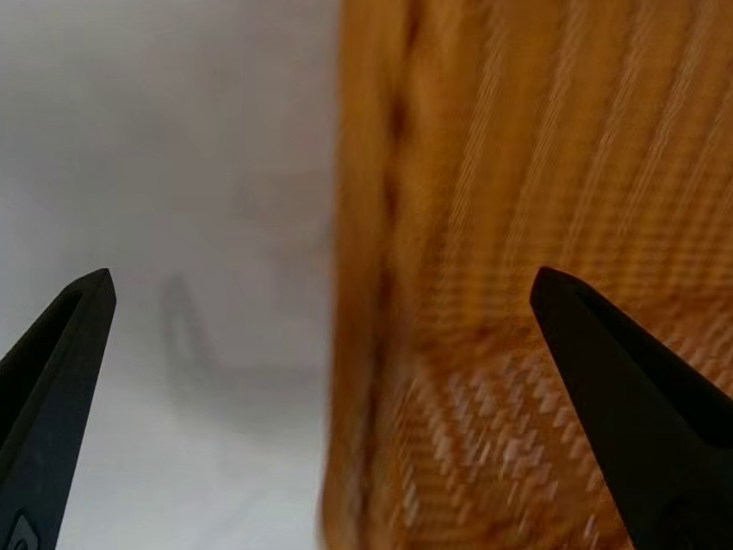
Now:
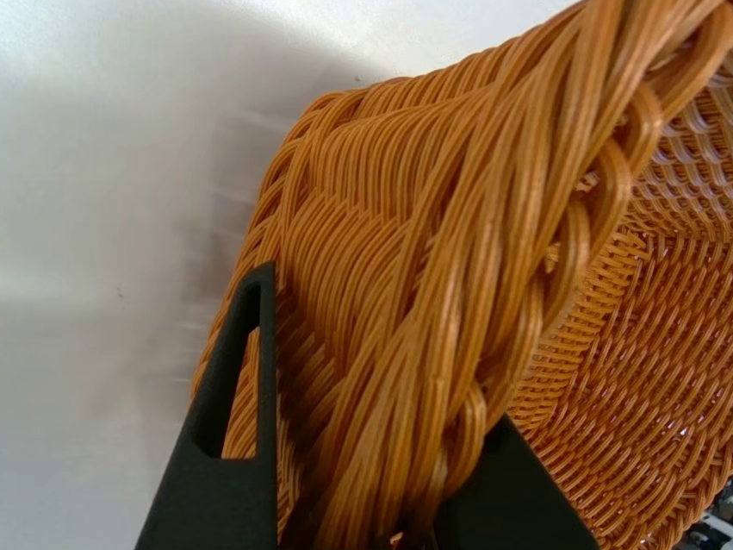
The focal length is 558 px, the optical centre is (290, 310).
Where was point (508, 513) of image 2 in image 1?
on the gripper
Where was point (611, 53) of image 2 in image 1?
out of view
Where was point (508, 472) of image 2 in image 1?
on the gripper
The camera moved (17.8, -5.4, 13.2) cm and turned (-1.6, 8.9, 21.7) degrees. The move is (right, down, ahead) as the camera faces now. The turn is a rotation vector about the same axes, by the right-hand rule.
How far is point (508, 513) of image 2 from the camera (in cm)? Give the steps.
In image 1: it moves with the camera, so can't triangulate
Estimated depth ≈ 7.0 cm
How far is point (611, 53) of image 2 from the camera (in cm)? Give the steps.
In image 1: out of view, so can't triangulate
Estimated depth ≈ 6.0 cm
